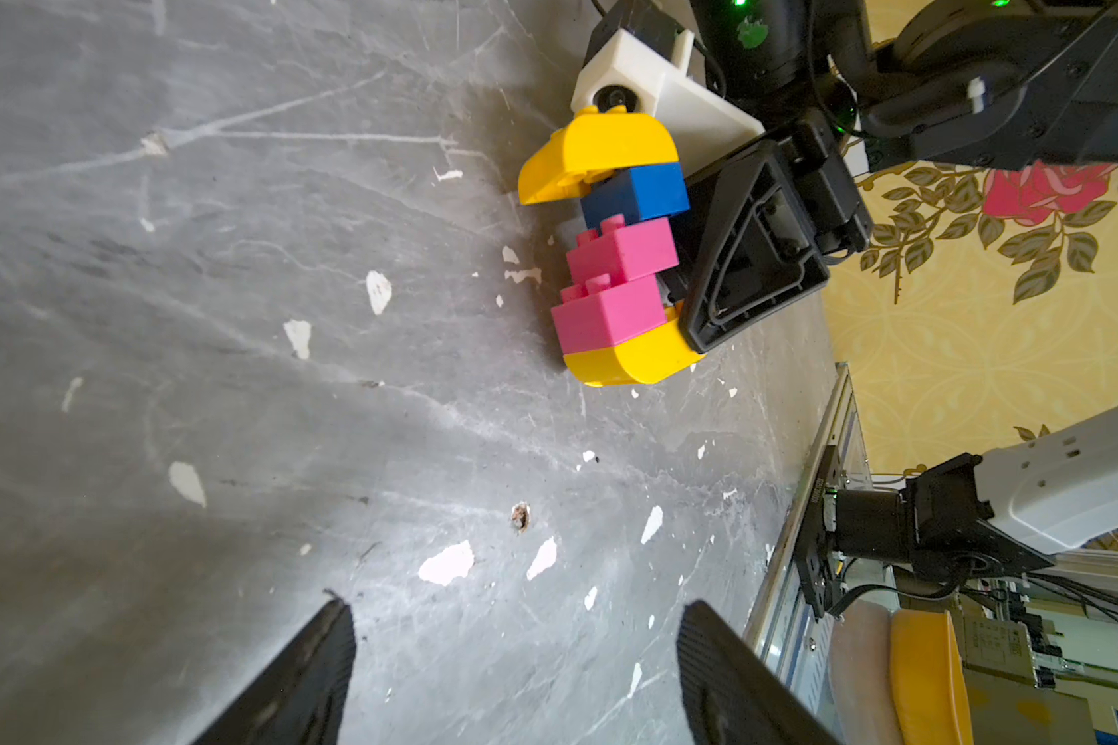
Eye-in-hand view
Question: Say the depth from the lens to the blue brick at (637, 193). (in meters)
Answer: 0.171 m.

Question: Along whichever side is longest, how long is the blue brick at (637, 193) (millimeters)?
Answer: 44 mm, roughly.

